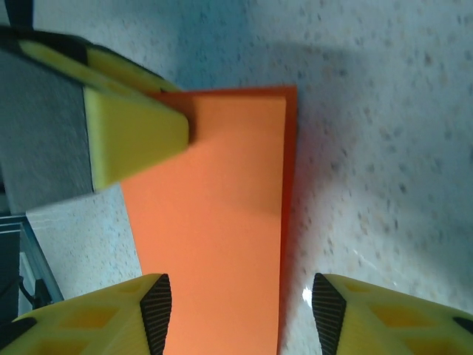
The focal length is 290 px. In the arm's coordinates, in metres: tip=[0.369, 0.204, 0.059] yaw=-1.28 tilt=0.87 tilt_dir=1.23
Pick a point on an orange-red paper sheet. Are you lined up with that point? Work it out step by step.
Orange-red paper sheet: at (209, 210)
Where the gripper would land if lowered vertically: (320, 257)
Error right in the image ≈ -0.039 m
Error up in the image ≈ 0.021 m
Image right, in the arm's axes = (cos(yaw), sin(yaw)) = (cos(-1.28), sin(-1.28)) = (0.287, -0.958)
Image up, in the arm's axes = (-sin(yaw), cos(yaw)) = (0.958, 0.287)
Move = error right × image right + error up × image up = -0.039 × (0.287, -0.958) + 0.021 × (0.958, 0.287) = (0.009, 0.043) m
Target = tip + move = (0.369, 0.204) + (0.009, 0.043) = (0.378, 0.247) m
Distance to move = √(0.009² + 0.043²) = 0.044 m
Lined up (within 0.02 m)? 0.044 ≥ 0.02, so no
